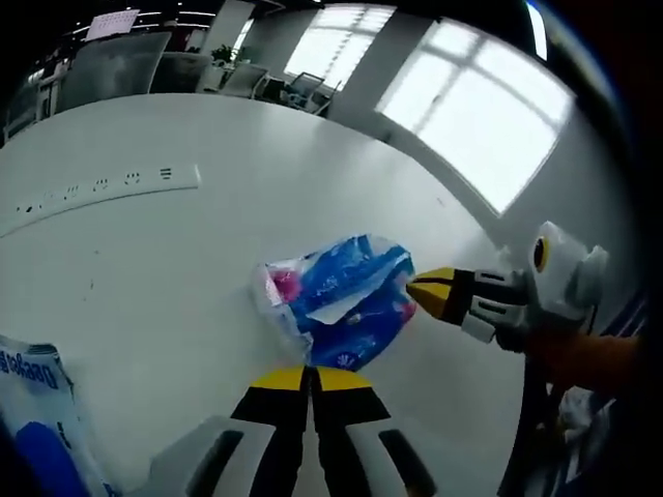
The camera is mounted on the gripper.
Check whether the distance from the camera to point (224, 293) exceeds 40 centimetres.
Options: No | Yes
No
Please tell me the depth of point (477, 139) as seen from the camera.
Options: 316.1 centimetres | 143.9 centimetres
143.9 centimetres
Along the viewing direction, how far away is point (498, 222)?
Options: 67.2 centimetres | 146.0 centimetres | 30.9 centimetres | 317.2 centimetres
146.0 centimetres
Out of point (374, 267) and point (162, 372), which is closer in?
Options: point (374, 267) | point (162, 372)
point (162, 372)
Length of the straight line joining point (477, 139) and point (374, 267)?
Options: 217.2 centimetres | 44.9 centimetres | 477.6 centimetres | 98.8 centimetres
217.2 centimetres
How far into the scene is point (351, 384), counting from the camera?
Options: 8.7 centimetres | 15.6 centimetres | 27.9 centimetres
8.7 centimetres
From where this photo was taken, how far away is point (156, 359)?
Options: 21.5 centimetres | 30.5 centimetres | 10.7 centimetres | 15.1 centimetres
10.7 centimetres
